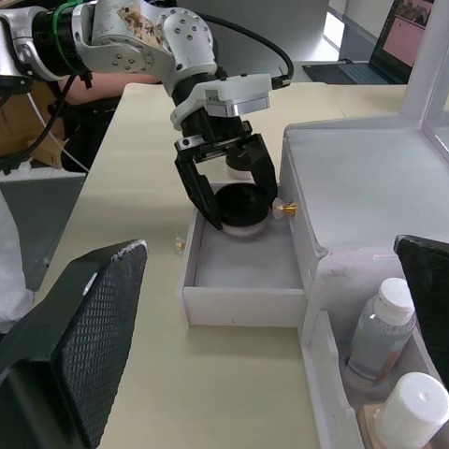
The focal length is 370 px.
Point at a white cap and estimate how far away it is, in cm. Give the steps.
Position in the image: (394, 306)
Edges: (394, 278), (394, 325)
Span in the image = 325 - 278 = 47 px
Physical span: about 2.8 cm
Distance = focal length * physical span / span in the image = 370 * 2.8 / 47 = 22.0 cm
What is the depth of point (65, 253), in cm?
38.7
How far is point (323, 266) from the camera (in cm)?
24.0
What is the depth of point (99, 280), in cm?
7.1
